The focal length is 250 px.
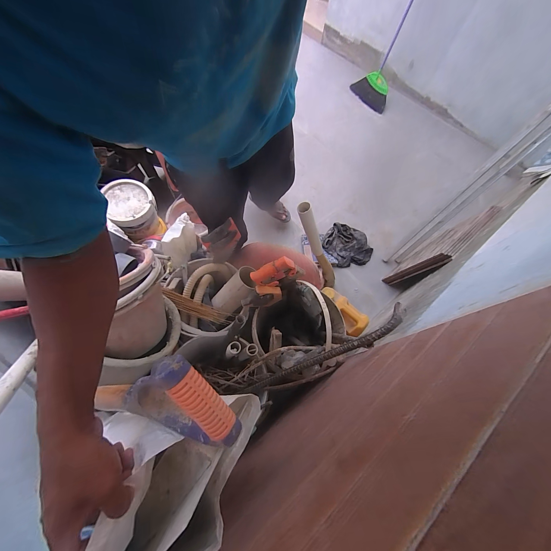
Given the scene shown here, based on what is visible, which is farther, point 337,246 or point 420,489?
point 337,246

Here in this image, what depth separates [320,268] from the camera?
3.571ft

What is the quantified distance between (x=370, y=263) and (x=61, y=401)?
50.88 inches

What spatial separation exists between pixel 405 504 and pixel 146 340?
0.638 meters

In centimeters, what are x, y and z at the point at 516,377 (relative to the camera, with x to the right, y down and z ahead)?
(16.6, 7.1, 17.0)

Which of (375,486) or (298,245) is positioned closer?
(375,486)

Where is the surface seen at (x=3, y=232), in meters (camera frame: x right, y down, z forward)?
(-0.261, -0.041, 0.236)

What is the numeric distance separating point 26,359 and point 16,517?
272mm

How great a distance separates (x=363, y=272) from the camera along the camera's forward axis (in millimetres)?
1295

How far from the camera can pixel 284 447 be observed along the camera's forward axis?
0.455 metres

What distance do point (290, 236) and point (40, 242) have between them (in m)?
1.173

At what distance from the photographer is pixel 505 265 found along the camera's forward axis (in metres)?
0.454

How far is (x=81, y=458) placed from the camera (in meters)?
0.230

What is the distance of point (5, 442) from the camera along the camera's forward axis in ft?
1.632

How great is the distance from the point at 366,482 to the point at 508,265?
0.460 m

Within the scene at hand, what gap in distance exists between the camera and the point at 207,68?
0.224 metres

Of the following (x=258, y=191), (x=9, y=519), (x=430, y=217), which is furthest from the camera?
(x=430, y=217)

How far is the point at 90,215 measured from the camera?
27.9 centimetres

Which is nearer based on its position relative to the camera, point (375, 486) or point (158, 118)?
point (375, 486)

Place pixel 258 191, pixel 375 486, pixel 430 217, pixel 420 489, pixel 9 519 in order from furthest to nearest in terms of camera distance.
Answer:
pixel 430 217 → pixel 258 191 → pixel 9 519 → pixel 375 486 → pixel 420 489

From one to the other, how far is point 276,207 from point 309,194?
284 millimetres

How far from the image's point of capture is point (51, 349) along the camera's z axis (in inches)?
10.37

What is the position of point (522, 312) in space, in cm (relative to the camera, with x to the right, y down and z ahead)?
(23.1, 3.5, 23.0)
